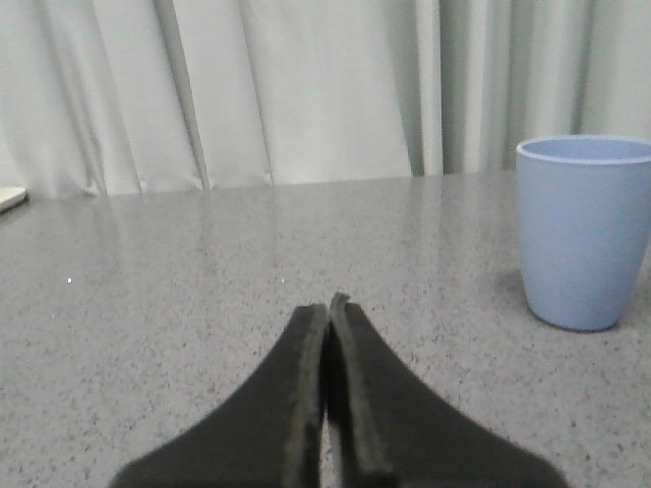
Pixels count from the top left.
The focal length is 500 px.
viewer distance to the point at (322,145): 684 mm.
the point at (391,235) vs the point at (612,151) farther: The point at (391,235).
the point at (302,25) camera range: 636 mm.
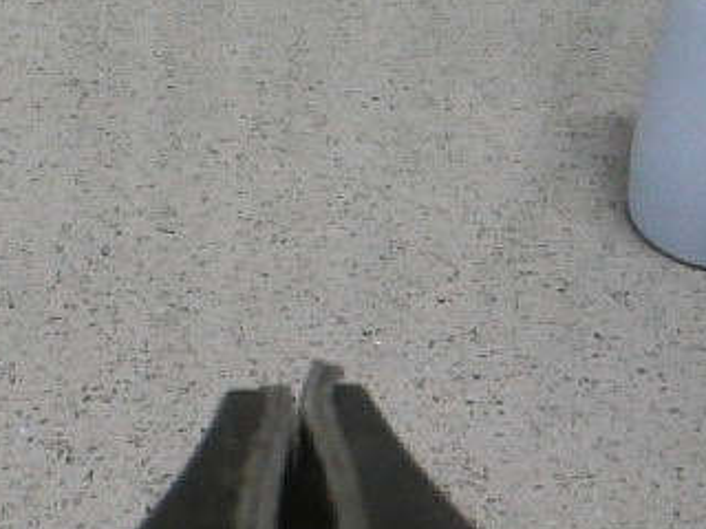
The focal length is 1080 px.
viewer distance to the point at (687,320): 383 mm.
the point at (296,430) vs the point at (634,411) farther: The point at (634,411).
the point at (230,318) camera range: 356 mm.
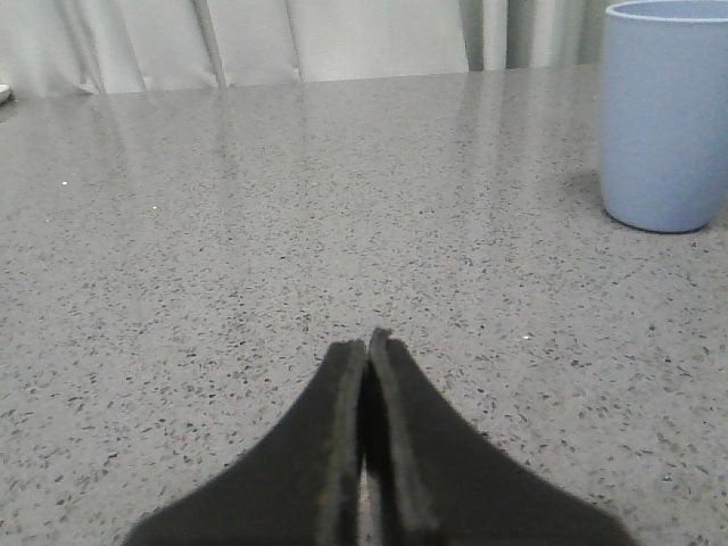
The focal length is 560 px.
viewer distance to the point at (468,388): 201 mm.
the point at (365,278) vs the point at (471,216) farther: The point at (471,216).
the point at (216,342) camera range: 234 mm.
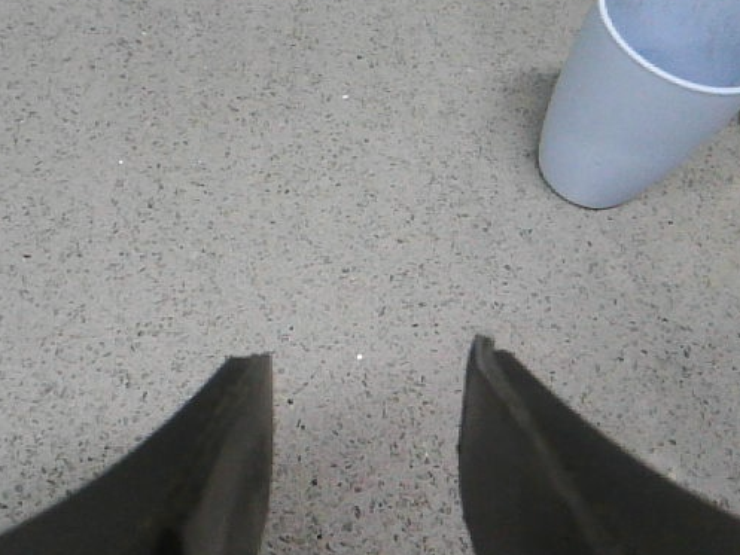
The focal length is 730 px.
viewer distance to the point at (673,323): 352 mm.
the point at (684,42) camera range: 337 mm.
